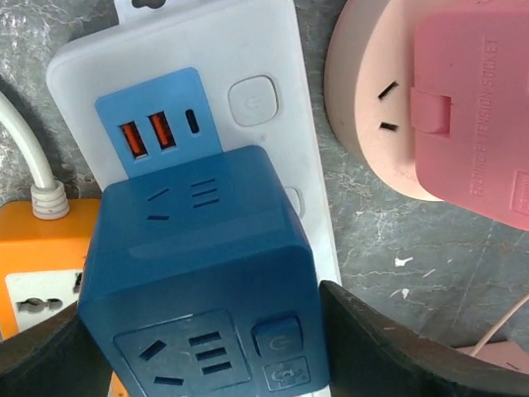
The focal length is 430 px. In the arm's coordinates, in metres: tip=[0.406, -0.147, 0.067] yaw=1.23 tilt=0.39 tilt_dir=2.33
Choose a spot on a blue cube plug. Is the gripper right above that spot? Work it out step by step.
Blue cube plug: pixel (200, 309)
Where the gripper would land: (217, 292)
Offset right in the picture ≈ -0.010 m
Offset up in the picture ≈ 0.022 m, after correcting for the viewing angle (in raw pixels, the point is below the landing spot)
Picture right, in the arm's axes = (cos(yaw), sin(yaw)) = (cos(1.23), sin(1.23)) = (0.334, 0.942)
Picture up, in the arm's axes = (-sin(yaw), cos(yaw)) = (-0.942, 0.334)
Move = offset right · picture right + offset up · picture up = -0.010 · (0.334, 0.942) + 0.022 · (-0.942, 0.334) = (-0.024, -0.002) m
New position = tip + move = (0.406, -0.147) + (-0.024, -0.002) = (0.382, -0.149) m
Distance to move = √((-0.024)² + (-0.002)²) = 0.024 m
Lined up (within 0.02 m)? 0.024 ≥ 0.02, so no
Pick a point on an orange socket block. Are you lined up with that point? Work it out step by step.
Orange socket block: pixel (34, 252)
Where the gripper would land: (217, 292)
Offset right in the picture ≈ -0.064 m
Offset up in the picture ≈ 0.008 m
Picture right, in the arm's axes = (cos(yaw), sin(yaw)) = (cos(1.23), sin(1.23)) = (0.334, 0.942)
Picture up, in the arm's axes = (-sin(yaw), cos(yaw)) = (-0.942, 0.334)
Move = offset right · picture right + offset up · picture up = -0.064 · (0.334, 0.942) + 0.008 · (-0.942, 0.334) = (-0.029, -0.058) m
New position = tip + move = (0.406, -0.147) + (-0.029, -0.058) = (0.377, -0.205) m
Distance to move = √((-0.029)² + (-0.058)²) = 0.065 m
Lined up (within 0.02 m)? 0.065 ≥ 0.02, so no
